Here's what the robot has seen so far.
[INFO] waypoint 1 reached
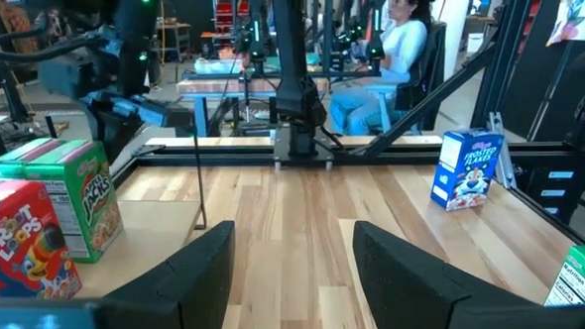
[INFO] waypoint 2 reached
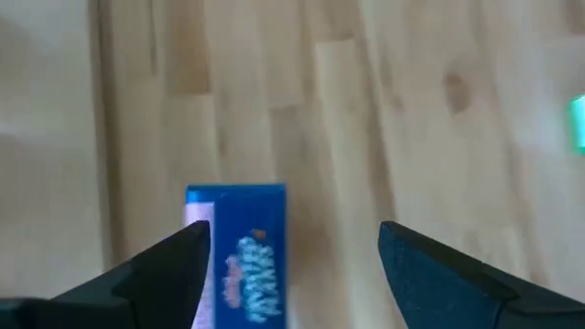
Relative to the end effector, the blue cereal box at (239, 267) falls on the left.
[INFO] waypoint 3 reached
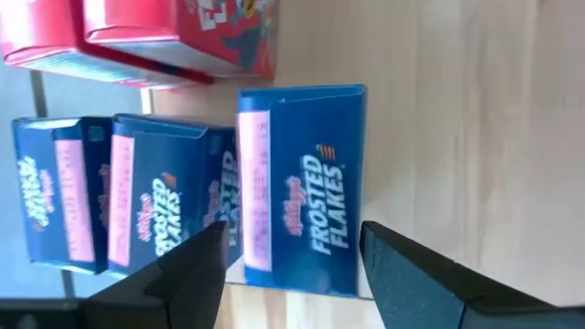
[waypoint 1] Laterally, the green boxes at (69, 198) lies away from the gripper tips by 8.3 inches to the left.
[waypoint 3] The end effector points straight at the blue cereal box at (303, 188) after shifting 0.0 inches to the right and 0.7 inches up.
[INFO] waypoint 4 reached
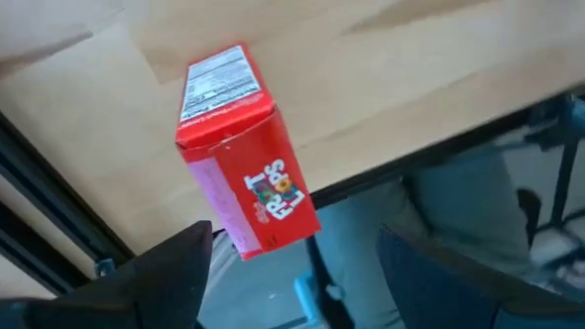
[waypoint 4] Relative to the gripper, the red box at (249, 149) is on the left.
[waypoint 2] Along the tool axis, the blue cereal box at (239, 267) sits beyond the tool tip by 0.3 inches.
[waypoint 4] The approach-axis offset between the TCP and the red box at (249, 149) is 1.1 inches.
